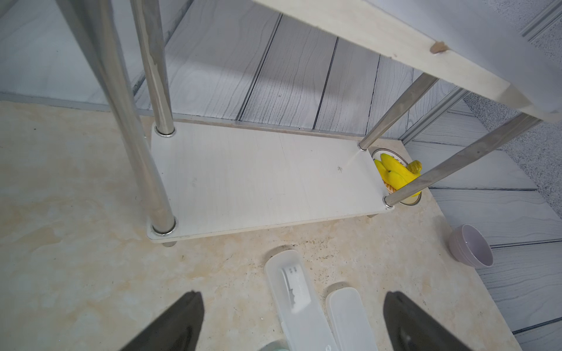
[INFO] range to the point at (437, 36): 113mm
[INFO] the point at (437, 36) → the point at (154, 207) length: 263mm
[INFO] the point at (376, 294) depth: 420mm
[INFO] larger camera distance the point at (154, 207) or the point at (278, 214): the point at (278, 214)
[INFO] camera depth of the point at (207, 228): 283mm
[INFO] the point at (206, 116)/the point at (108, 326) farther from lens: the point at (206, 116)
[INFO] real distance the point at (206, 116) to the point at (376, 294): 528mm
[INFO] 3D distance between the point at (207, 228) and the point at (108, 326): 158mm
